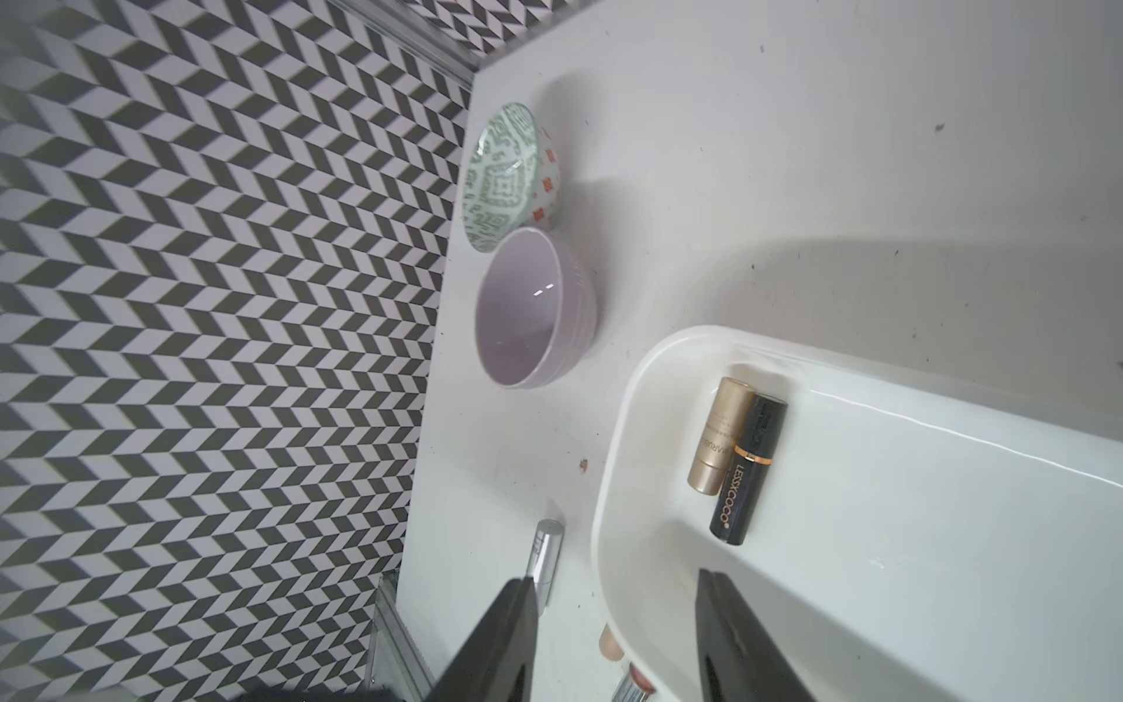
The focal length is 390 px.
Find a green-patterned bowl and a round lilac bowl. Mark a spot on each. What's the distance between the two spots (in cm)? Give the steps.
Green-patterned bowl: pixel (512, 179), depth ≈ 37.8 cm
Round lilac bowl: pixel (536, 303), depth ≈ 34.1 cm
Gap in the image plane ≈ 12.1 cm
Depth gap = 37.8 − 34.1 = 3.7 cm
Total distance = √(gap in the image plane² + depth gap²) = √(12.1² + 3.7²) = 12.7 cm
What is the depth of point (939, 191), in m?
0.177
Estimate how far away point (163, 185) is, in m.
0.372
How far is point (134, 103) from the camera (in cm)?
35.1
